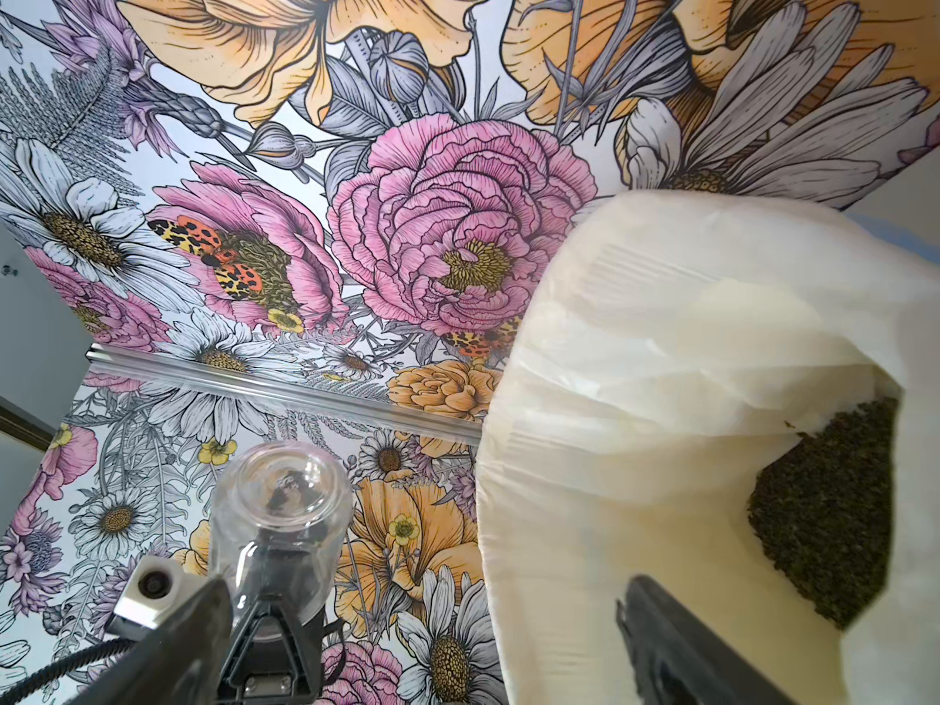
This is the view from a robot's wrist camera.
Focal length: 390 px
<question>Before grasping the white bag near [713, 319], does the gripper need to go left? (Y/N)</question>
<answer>N</answer>
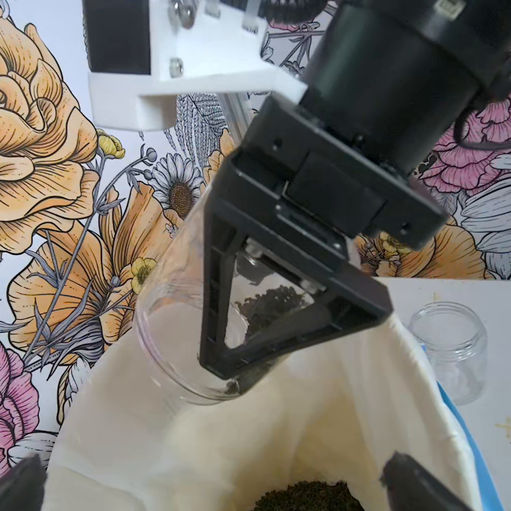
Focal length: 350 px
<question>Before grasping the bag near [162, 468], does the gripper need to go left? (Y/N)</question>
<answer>Y</answer>
